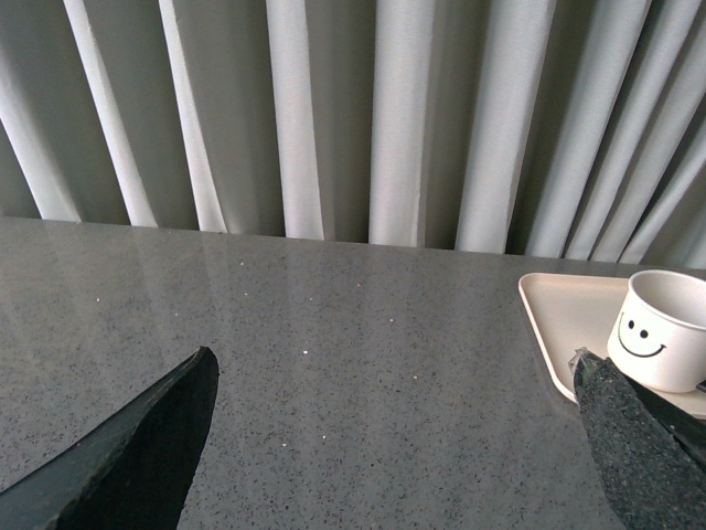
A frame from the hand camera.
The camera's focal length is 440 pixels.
The spot at pixel (295, 422) has a depth from the camera of 385 millimetres.
The scene depth at the spot at pixel (332, 191) is 638 millimetres.
From the lens, the spot at pixel (257, 284) is about 572 millimetres away.
